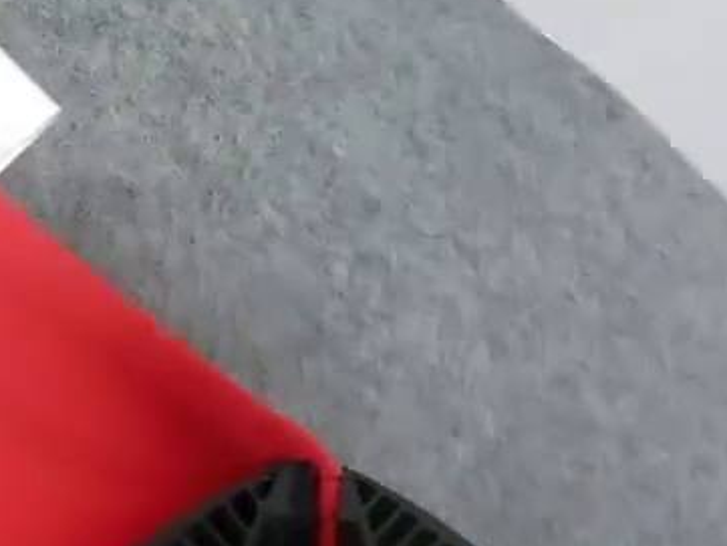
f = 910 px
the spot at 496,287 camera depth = 0.353 meters
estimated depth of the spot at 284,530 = 0.119 meters
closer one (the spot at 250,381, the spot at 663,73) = The spot at 250,381
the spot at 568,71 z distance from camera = 0.434 meters
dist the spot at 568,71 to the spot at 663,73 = 0.067 meters
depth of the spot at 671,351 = 0.422 meters
